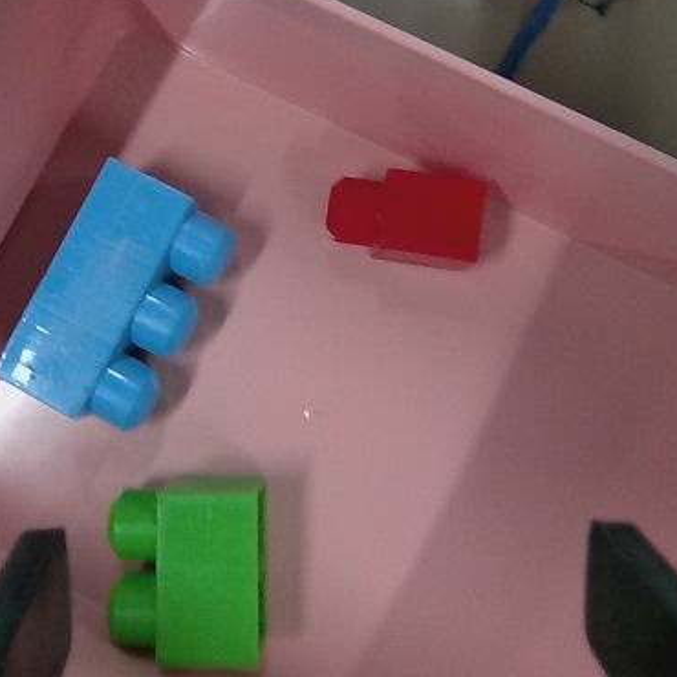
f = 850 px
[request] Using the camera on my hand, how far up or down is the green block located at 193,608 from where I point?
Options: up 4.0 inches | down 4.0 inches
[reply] down 4.0 inches
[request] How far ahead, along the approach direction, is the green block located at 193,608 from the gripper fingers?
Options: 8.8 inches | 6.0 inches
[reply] 6.0 inches
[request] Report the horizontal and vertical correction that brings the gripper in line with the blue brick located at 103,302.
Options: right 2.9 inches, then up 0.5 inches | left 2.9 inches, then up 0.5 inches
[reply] left 2.9 inches, then up 0.5 inches
